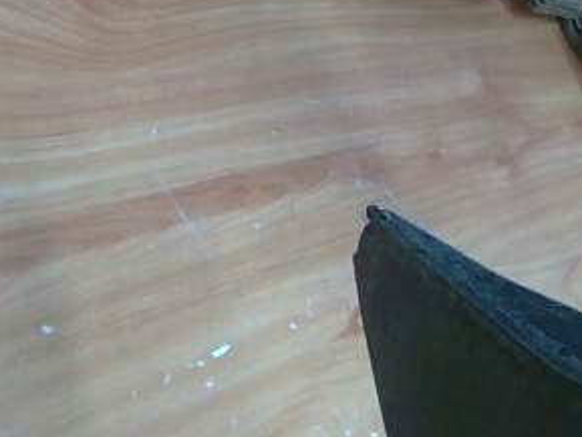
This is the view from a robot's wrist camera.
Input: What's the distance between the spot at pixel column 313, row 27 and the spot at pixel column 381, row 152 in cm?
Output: 6.6
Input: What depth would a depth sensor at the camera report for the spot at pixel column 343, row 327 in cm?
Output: 36.5
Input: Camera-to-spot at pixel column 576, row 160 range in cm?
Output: 54.1
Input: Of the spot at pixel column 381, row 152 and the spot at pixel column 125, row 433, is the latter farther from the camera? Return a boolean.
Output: false
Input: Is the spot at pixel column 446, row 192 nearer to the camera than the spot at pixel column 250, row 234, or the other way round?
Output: spot at pixel column 250, row 234
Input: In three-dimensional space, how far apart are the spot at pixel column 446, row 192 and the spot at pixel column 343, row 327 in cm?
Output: 10.9
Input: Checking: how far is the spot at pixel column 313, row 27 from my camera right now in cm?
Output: 40.6
